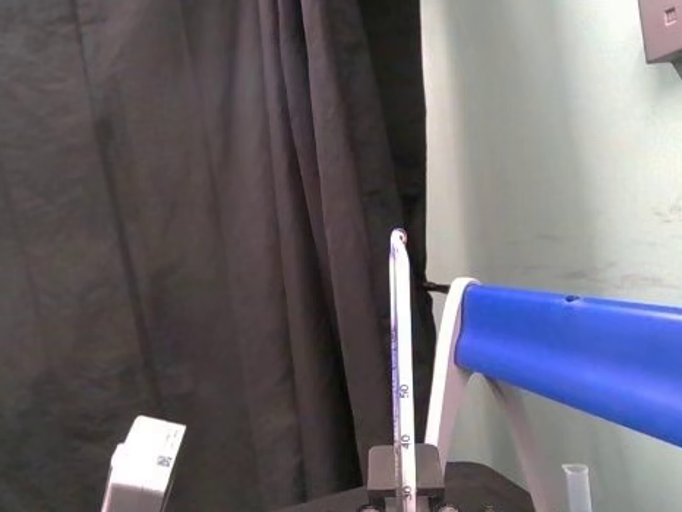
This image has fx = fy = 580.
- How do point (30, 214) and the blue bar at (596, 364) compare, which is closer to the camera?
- Of the blue bar at (596, 364) and point (30, 214), the one nearer the lens is the blue bar at (596, 364).
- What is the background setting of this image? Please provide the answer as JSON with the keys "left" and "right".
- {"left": "dark curtain", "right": "pale green wall"}
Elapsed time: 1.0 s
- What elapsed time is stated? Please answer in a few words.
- 1.0 s
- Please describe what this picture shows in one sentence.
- The picture shows an upright white thermometer-like stick with printed numbers held in a black holder, with a blue bar on a white support to its right and a dark curtain and pale green wall behind.
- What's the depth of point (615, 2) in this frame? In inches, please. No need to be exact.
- Point (615, 2) is at a depth of 30 in.
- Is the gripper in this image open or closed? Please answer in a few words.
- It cannot be determined clearly.
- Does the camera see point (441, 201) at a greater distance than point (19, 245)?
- yep
